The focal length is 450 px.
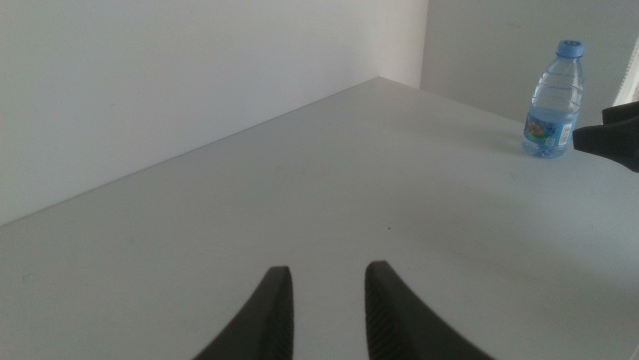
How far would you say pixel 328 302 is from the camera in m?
0.46

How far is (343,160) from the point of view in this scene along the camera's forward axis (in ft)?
2.27

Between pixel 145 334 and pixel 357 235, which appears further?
pixel 357 235

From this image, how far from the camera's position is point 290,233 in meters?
0.55

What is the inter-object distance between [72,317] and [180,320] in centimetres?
11.1

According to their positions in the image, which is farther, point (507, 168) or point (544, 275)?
point (507, 168)

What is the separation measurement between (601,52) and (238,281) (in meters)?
0.74

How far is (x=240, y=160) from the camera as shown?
707 millimetres

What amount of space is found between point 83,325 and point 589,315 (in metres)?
0.49

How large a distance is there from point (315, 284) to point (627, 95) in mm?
725

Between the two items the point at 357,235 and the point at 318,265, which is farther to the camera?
the point at 357,235

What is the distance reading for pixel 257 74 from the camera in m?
0.75

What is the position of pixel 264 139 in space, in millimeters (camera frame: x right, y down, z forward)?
(-94, -66, 760)

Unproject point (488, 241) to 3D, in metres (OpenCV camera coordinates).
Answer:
(0.196, 0.073, 0.527)

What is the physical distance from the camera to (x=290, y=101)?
0.83m

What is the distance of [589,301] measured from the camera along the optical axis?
0.45 m

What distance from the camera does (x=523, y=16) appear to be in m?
0.86
